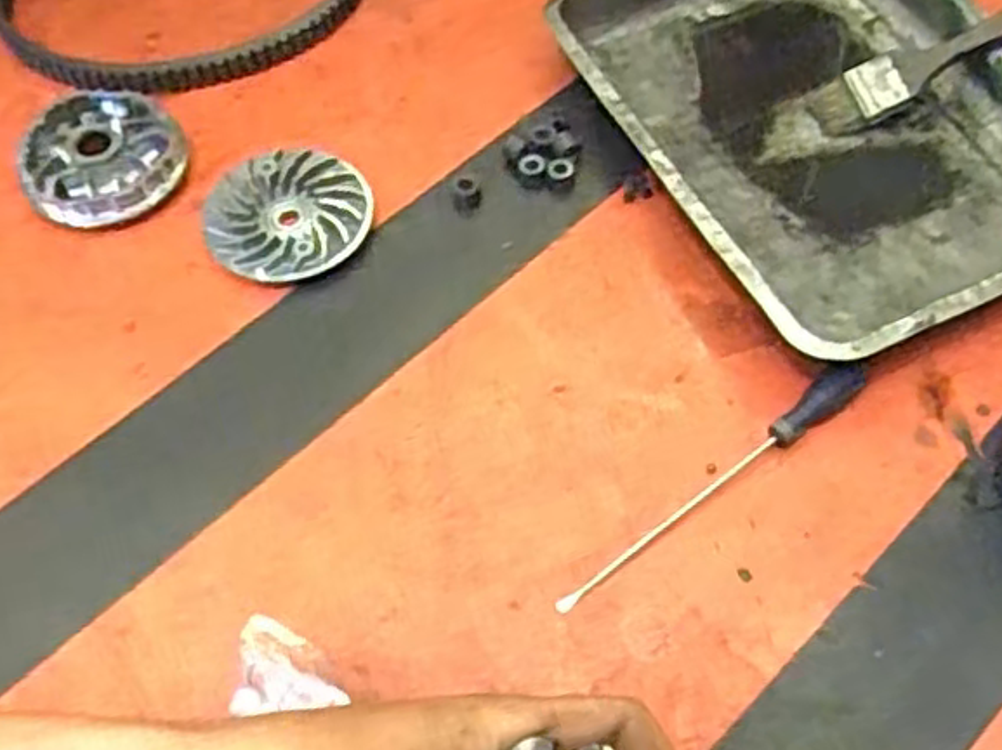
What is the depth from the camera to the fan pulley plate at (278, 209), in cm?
70.3
